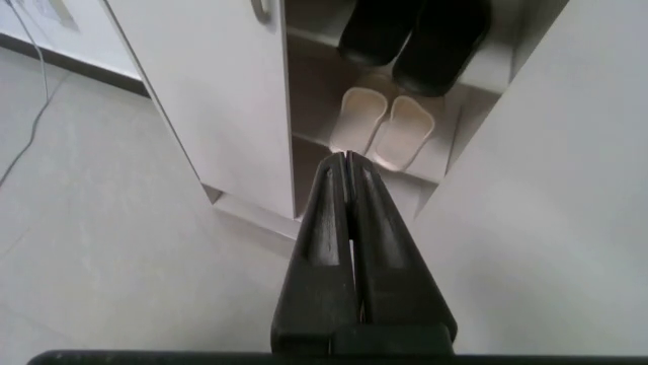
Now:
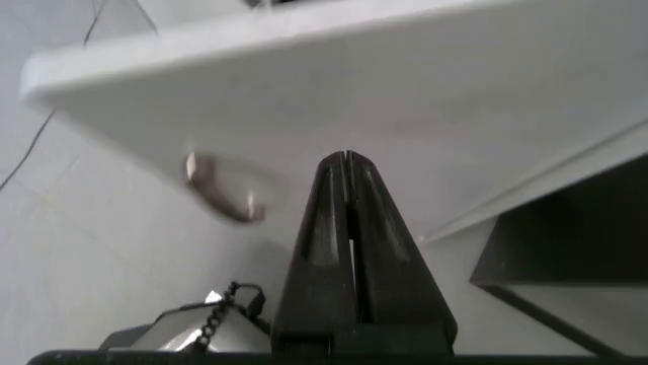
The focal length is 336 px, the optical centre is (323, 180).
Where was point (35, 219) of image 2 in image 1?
out of view
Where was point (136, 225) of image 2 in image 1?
[95, 300]
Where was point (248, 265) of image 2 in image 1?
[229, 322]
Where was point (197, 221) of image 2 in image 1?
[169, 284]
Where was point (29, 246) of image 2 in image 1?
out of view
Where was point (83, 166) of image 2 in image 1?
[29, 245]
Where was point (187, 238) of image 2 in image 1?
[158, 305]
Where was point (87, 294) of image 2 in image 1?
out of view
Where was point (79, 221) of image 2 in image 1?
[20, 308]
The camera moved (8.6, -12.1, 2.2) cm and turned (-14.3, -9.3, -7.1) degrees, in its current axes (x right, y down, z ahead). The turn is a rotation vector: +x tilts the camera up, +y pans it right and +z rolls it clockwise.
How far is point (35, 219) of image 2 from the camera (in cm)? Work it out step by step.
In image 1: out of view, so can't triangulate
Depth ≈ 103.5 cm
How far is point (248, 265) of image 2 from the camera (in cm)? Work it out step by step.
In image 1: (229, 322)
Lens distortion: small
Corrected for the turn = (229, 322) rotated by (14.3, 9.3, 7.1) degrees = (280, 220)
Parallax in y = 220 - 265 = -45 px
Pixels from centre = 220 - 180 = 40 px
Depth = (focal length * move down - pixels from centre * move ahead) / parallax = (336 * (-12.1) - 40 * 2.2) / (-45) = (-4065.6 - 88) / (-45) = -4153.6 / (-45) = 92.3 cm
